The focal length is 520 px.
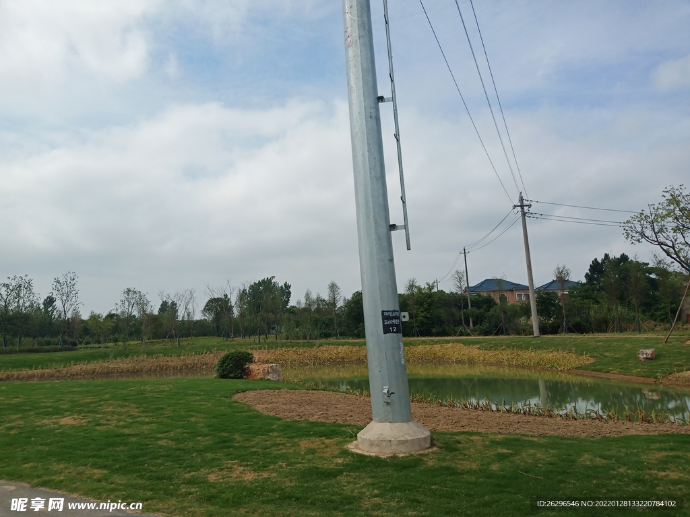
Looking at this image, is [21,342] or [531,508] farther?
[21,342]

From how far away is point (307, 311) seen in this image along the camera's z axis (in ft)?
188

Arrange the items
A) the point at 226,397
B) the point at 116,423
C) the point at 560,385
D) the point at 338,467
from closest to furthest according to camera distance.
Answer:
the point at 338,467
the point at 116,423
the point at 226,397
the point at 560,385

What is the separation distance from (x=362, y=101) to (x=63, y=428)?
24.6 ft

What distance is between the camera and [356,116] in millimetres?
7395

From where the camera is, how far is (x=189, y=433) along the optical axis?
331 inches

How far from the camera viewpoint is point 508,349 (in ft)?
100

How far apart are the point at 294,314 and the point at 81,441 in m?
60.4

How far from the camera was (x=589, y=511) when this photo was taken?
15.7 feet

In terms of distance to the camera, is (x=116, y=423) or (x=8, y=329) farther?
(x=8, y=329)

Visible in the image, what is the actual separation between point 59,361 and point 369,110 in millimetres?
29110

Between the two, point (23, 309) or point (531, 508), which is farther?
point (23, 309)

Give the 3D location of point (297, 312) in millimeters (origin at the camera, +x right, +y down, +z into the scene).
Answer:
(-6417, 7237, 69750)

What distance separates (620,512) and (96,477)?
5779mm

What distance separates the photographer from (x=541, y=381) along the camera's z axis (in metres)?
20.7

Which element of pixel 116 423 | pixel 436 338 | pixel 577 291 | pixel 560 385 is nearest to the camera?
pixel 116 423

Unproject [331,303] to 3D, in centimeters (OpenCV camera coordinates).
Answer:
(-145, 478, 5428)

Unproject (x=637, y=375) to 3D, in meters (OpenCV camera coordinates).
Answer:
(11.43, 4.59, 20.16)

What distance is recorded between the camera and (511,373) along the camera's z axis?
935 inches

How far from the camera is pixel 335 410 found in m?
10.8

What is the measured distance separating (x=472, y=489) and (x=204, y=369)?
24.8 metres

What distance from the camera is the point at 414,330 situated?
47781 mm

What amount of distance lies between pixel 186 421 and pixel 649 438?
7704 millimetres
